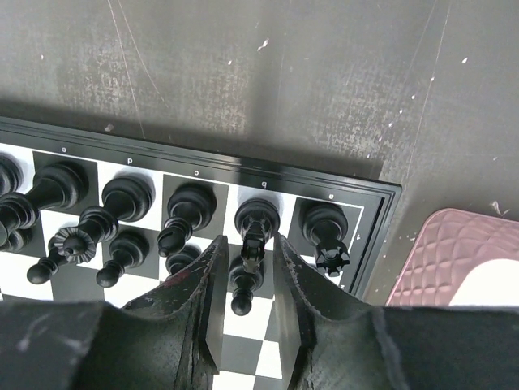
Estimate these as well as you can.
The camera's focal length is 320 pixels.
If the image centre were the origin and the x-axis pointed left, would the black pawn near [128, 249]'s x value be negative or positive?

positive

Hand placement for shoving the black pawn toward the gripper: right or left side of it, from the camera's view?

left

